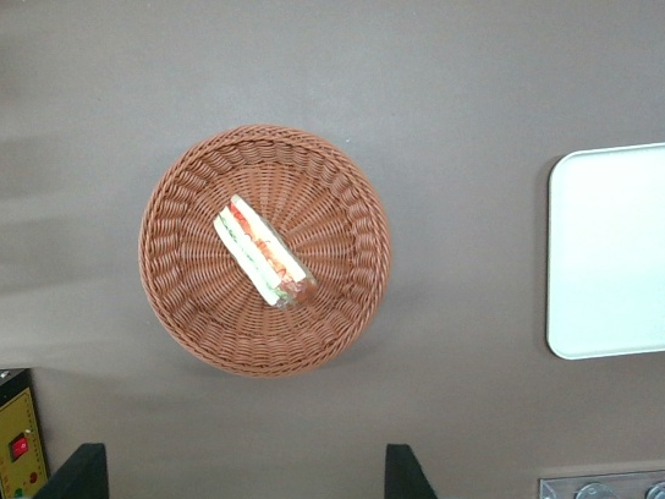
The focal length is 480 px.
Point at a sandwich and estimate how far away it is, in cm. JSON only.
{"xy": [264, 252], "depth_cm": 51.0}
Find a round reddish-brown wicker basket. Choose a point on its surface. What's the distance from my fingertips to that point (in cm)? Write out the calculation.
Where the fingertips would meet: at (250, 451), depth ≈ 16.3 cm
Round reddish-brown wicker basket: at (185, 318), depth ≈ 59.2 cm
Ahead = object depth - fingertip depth = 59.2 - 16.3 = 42.9 cm
Right of the fingertips ≈ -11.3 cm
Down from the fingertips ≈ -2.9 cm
Distance = sqrt(ahead^2 + right^2 + down^2) = sqrt(42.9^2 + (-11.3)^2 + (-2.9)^2) = 44.5 cm
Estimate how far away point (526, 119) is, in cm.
57.1
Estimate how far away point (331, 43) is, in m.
0.555
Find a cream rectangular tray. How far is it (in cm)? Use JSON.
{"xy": [613, 252], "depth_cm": 60.1}
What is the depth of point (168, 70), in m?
0.562
